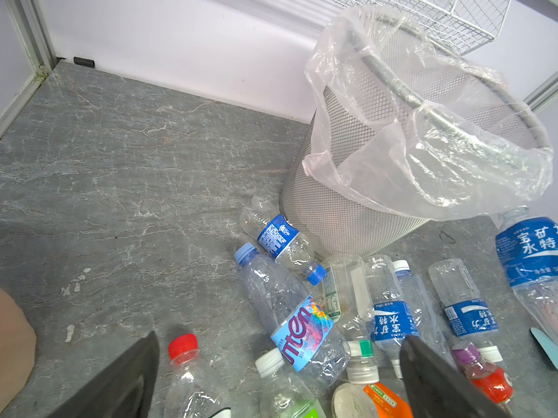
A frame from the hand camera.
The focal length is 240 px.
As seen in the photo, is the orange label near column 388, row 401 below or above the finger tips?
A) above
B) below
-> B) below
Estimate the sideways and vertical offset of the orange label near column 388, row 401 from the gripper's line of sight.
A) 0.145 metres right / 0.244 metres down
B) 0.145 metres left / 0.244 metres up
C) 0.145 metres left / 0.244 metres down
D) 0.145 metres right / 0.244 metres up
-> A) 0.145 metres right / 0.244 metres down
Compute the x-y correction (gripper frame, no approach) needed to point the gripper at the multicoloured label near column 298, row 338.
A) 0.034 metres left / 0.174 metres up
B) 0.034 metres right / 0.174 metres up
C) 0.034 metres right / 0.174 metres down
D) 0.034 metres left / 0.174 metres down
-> C) 0.034 metres right / 0.174 metres down
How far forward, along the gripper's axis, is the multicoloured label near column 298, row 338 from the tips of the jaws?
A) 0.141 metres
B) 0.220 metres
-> A) 0.141 metres
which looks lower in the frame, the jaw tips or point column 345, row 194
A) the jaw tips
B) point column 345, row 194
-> A) the jaw tips
